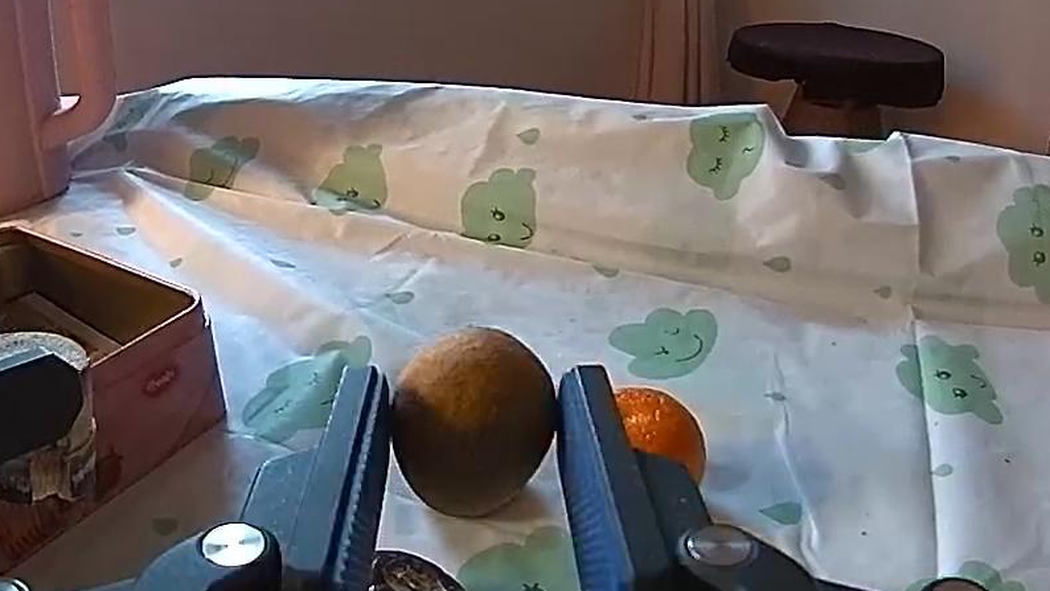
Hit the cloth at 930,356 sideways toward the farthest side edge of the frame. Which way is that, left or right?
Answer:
left
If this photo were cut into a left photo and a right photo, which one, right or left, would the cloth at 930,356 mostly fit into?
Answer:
right
